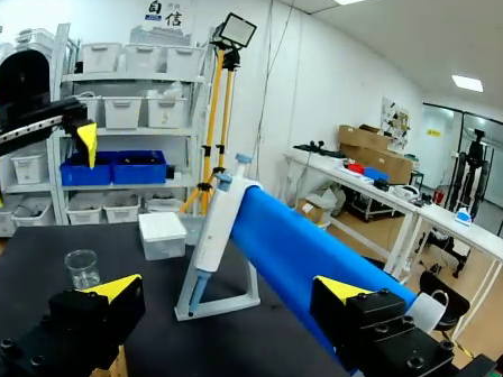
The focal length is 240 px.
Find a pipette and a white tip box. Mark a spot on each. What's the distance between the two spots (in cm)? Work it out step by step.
Pipette: at (218, 221), depth ~ 26.5 cm
White tip box: at (163, 235), depth ~ 53.3 cm
Difference in the image plane ~ 15.5 cm
Depth difference = 53.3 - 26.5 = 26.8 cm
Straight-line distance = sqrt(difference in the image plane**2 + depth difference**2) = sqrt(15.5**2 + 26.8**2) = 31.0 cm
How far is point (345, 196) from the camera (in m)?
2.912
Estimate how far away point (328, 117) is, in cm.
289.4
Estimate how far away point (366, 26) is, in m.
2.111
